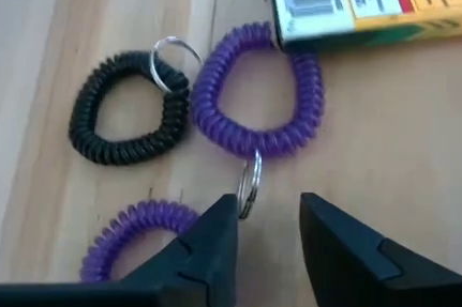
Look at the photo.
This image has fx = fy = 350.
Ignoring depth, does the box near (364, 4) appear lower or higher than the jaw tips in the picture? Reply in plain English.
The box near (364, 4) is higher in the picture.
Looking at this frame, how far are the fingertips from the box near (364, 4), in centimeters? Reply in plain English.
The box near (364, 4) is located 7.3 cm from the end effector's fingertips.
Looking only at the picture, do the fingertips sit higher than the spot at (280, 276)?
Yes.
